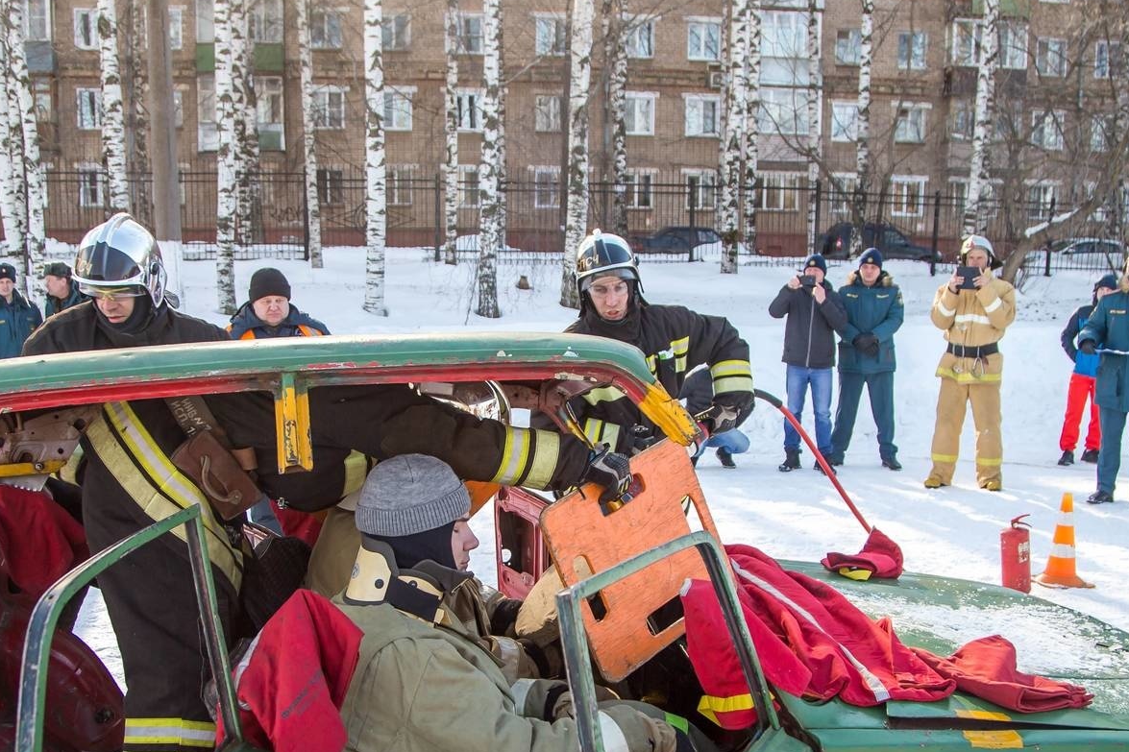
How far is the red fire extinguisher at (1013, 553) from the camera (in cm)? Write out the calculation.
Endpoints: (1020, 515), (1023, 592)
True span: about 37.3 cm
Span in pixels = sqrt((1023 - 1020)^2 + (592 - 515)^2) = 77 px
Focal length: about 1210 px
Distance from the camera = focal length * true span / span in pixels = 1210 * 37.3 / 77 = 586.1 cm
